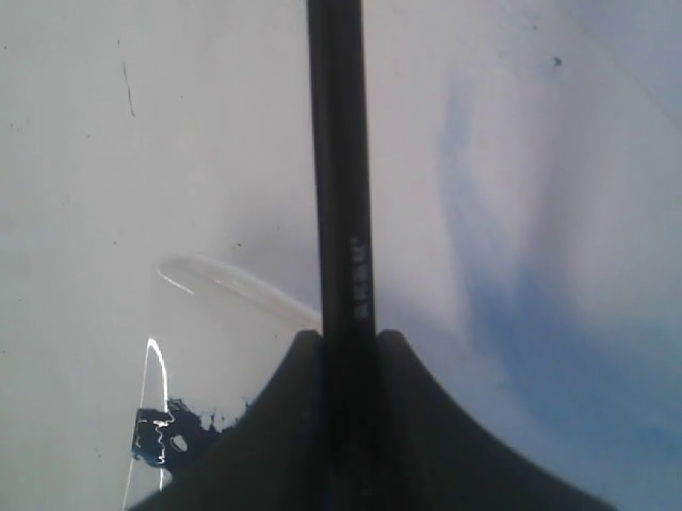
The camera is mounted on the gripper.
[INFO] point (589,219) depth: 0.111 metres.
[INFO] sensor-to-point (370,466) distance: 0.097 metres.
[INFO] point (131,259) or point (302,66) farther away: Point (131,259).
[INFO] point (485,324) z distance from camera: 0.129 metres.
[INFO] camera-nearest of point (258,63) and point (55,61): Point (258,63).
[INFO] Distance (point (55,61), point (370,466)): 0.326 metres.
